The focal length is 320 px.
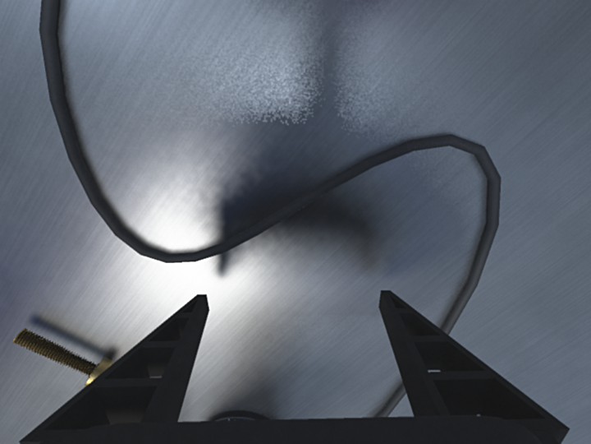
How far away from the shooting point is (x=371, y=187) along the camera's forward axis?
13.5cm

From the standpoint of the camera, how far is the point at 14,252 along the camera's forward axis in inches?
5.75

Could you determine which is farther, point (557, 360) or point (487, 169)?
point (557, 360)

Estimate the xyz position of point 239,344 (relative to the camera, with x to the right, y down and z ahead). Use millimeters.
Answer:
(-30, 66, 170)

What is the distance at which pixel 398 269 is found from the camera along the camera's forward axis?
151mm

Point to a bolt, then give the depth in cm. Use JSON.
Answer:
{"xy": [61, 354], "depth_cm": 16.0}

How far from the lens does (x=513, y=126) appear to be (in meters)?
0.125

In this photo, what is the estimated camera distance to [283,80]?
4.62 inches

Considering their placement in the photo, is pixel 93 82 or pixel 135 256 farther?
pixel 135 256

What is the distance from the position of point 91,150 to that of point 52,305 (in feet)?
0.286

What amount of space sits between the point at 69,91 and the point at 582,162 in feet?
0.675

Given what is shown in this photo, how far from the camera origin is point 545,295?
158mm

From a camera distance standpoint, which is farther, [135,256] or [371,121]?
[135,256]

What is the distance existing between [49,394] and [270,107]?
20.7 centimetres

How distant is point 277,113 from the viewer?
4.81 inches

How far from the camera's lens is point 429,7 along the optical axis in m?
0.109

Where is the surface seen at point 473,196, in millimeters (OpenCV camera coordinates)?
(77, -11, 136)

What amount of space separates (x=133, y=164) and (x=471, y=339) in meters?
0.187
